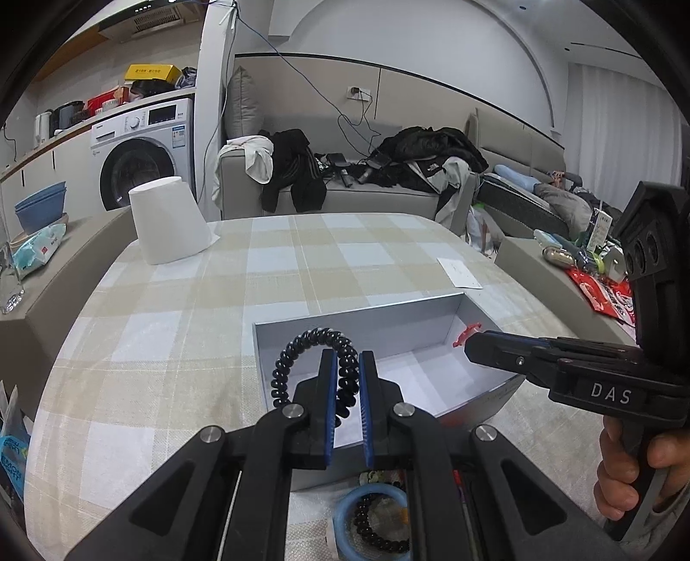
ok so the white paper card seen at (459, 272) and the grey open box seen at (341, 322), which one is further away from the camera in this shot
Answer:
The white paper card
So how far away from us is the spot at pixel (327, 433) in this picture? Round it. Say it as you would aloud.
Answer:
Seven centimetres
The spot at pixel (423, 100) or the upturned white cup-like shade seen at (168, 220), farther from camera?
Answer:
The spot at pixel (423, 100)
Depth-wise, the spot at pixel (282, 89) or the spot at pixel (142, 345): which comes first?
Answer:
The spot at pixel (142, 345)
Estimate the camera's range to the spot at pixel (308, 133). Round it. Say it as you would aloud.
Answer:
One hundred forty-four centimetres
